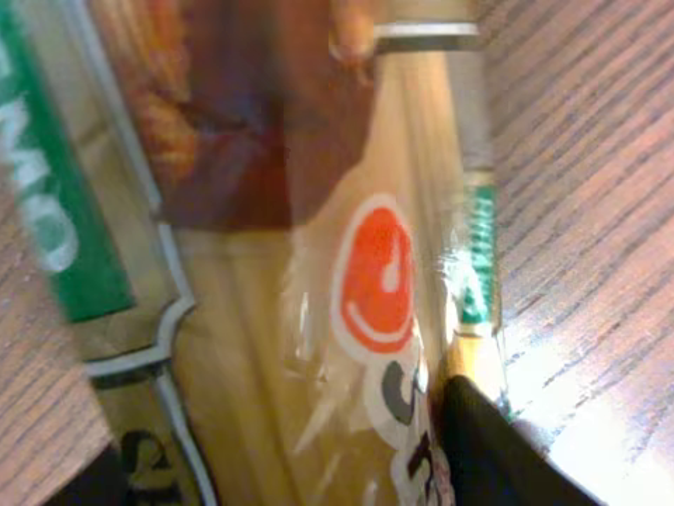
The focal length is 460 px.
1. What's the depth to the surface at [591, 360] in cm? Leave out the unit.
10.0
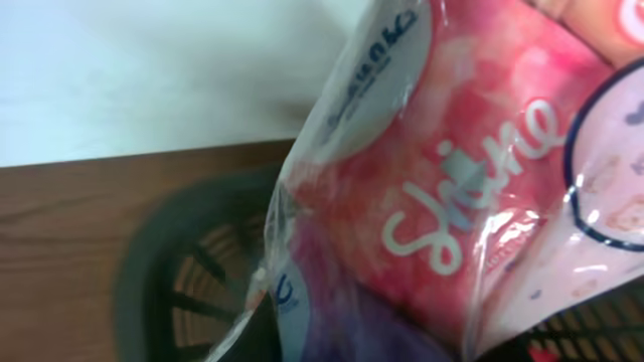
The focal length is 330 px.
2. What's the depth to the surface at [32, 48] in cm? Leave out the unit.
33.0
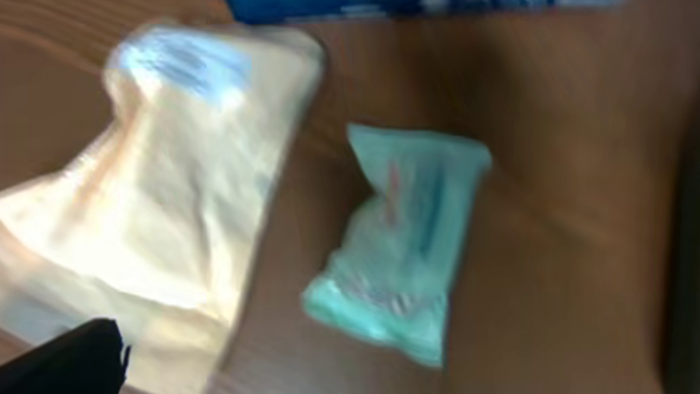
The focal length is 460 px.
3. What's the depth to the surface at [56, 275] in cm? Leave out the unit.
24.8
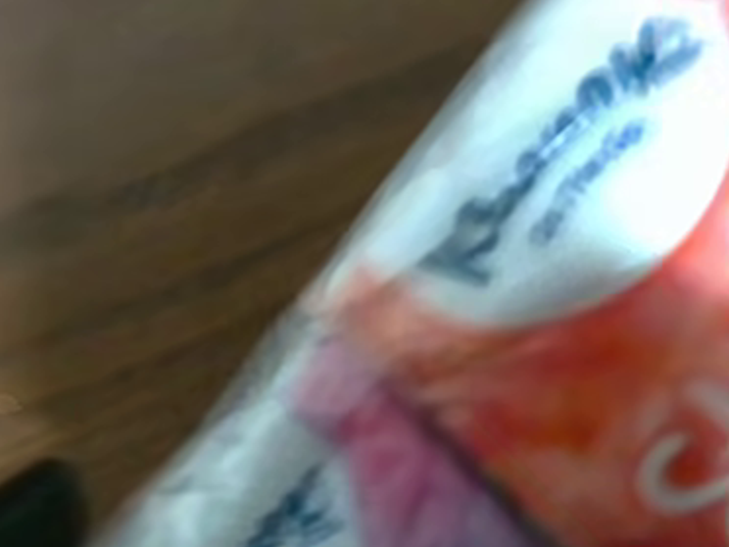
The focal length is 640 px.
4. What's the depth to the surface at [200, 144] in cm? Leave out the unit.
12.6
